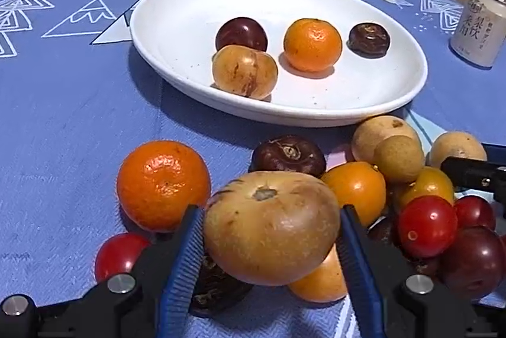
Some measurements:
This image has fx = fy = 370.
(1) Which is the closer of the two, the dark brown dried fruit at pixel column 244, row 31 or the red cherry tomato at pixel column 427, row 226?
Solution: the red cherry tomato
